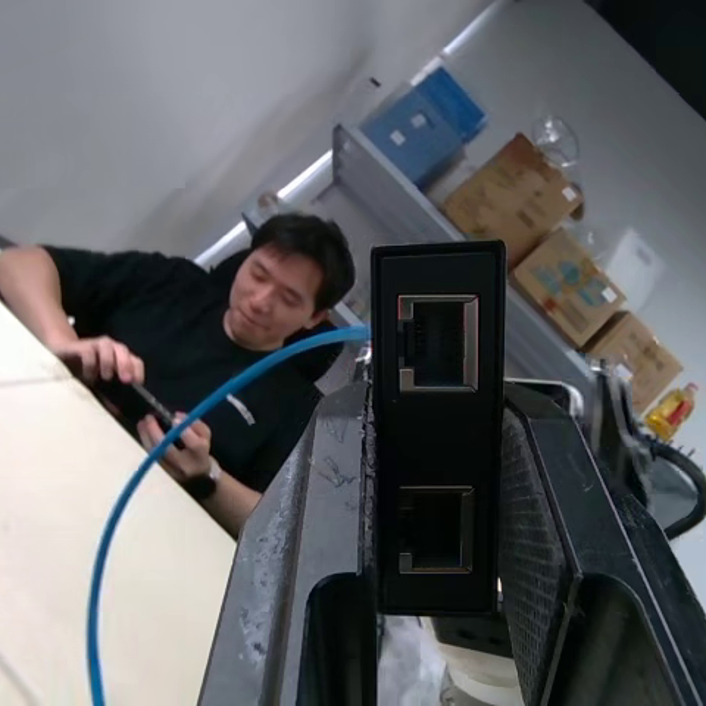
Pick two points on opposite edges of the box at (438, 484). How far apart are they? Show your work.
Real size ≈ 5.7 cm
Edges: (438, 244), (438, 614)
Apparent size = 614 − 244 = 370 px
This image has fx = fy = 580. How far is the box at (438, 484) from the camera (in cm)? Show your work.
Distance from the camera = focal length × real size ÷ apparent size = 580 × 5.7 ÷ 370 = 8.9 cm
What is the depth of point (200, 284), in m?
1.10
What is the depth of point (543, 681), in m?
0.07
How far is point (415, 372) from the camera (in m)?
0.09
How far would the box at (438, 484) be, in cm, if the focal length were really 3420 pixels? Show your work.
Distance from the camera = focal length × real size ÷ apparent size = 3420 × 5.7 ÷ 370 = 52.7 cm
